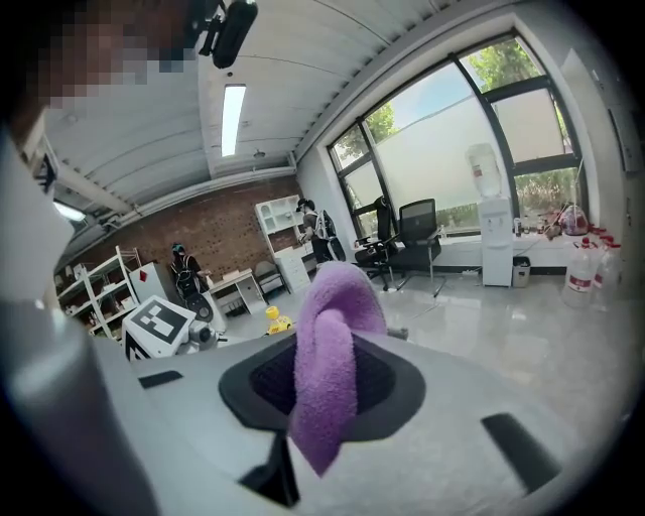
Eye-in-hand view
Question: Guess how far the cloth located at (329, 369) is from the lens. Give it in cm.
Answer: Roughly 7.5cm.

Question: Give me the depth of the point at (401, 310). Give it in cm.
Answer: Around 146.0cm.

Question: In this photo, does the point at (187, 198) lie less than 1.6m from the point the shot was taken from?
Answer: nope

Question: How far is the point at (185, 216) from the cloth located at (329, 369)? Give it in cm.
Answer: My estimate is 381.1cm.

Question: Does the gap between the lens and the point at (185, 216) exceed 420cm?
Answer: nope

